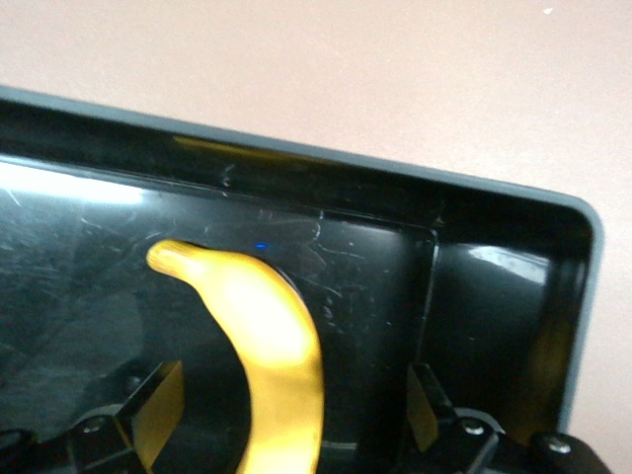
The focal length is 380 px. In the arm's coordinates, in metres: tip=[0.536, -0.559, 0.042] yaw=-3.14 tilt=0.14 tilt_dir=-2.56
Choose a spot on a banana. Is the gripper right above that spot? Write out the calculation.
Banana: at (273, 346)
Where the gripper would land: (295, 385)
Error right in the image ≈ -0.009 m
Error up in the image ≈ 0.019 m
Image right, in the arm's axes = (cos(yaw), sin(yaw)) = (cos(-3.14), sin(-3.14)) = (-1.000, -0.002)
Image up, in the arm's axes = (-sin(yaw), cos(yaw)) = (0.002, -1.000)
Move = error right × image right + error up × image up = -0.009 × (-1.000, -0.002) + 0.019 × (0.002, -1.000) = (0.009, -0.019) m
Target = tip + move = (0.536, -0.559) + (0.009, -0.019) = (0.545, -0.578) m
Length of the move = √(0.009² + (-0.019)²) = 0.021 m
Lined up (within 0.02 m)? 0.021 ≥ 0.02, so no
